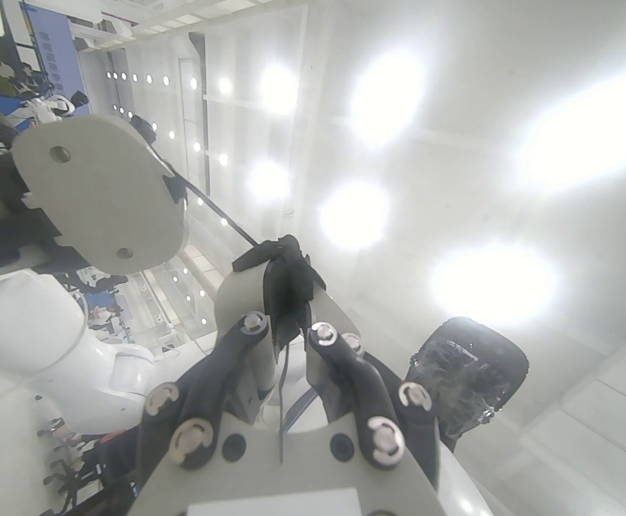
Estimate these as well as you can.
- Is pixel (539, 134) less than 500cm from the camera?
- yep
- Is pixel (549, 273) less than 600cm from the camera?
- yep
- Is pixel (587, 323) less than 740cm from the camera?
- yep
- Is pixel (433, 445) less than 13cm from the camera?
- yep
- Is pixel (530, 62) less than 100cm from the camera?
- nope
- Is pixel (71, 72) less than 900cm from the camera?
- yep
